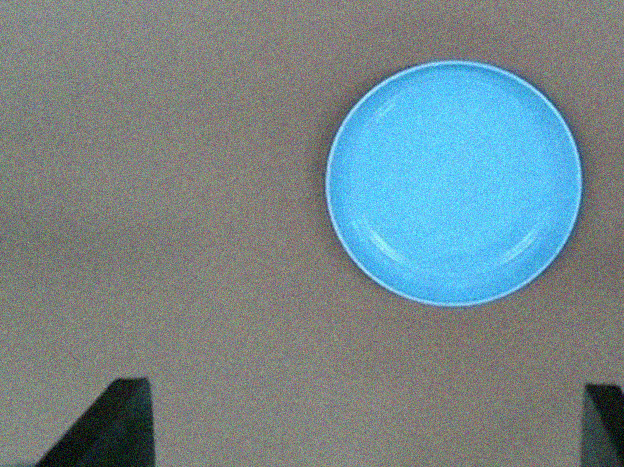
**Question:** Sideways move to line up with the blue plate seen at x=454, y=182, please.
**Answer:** 4.0 centimetres right.

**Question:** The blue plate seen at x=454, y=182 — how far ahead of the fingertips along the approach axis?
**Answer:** 42.2 centimetres.

